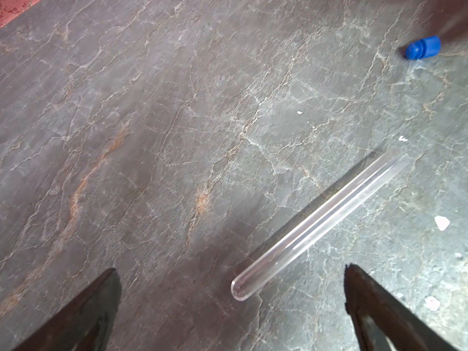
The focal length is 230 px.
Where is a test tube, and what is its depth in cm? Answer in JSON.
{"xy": [394, 160], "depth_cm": 17.2}
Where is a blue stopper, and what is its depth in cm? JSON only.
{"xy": [423, 48], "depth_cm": 18.8}
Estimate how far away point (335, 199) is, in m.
0.17
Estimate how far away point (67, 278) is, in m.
0.17
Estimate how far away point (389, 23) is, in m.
0.21
